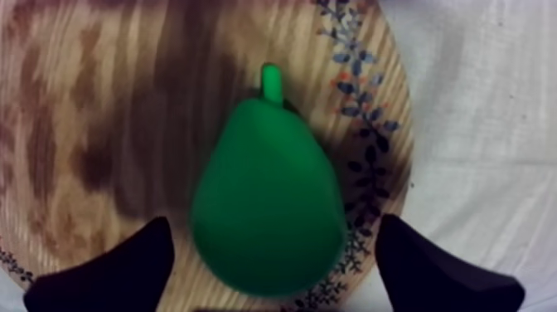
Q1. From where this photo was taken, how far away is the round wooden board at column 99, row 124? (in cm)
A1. 14.2

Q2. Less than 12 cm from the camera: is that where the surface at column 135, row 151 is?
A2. No

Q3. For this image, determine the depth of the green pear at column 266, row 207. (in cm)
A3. 10.8

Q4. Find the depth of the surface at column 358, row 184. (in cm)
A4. 15.5

